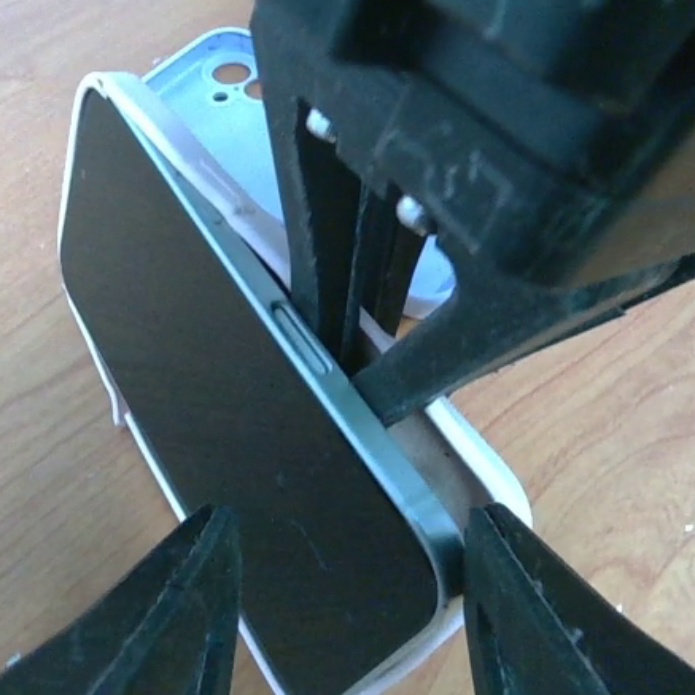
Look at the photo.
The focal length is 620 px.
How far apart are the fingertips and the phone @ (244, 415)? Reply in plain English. approx 3.9 centimeters
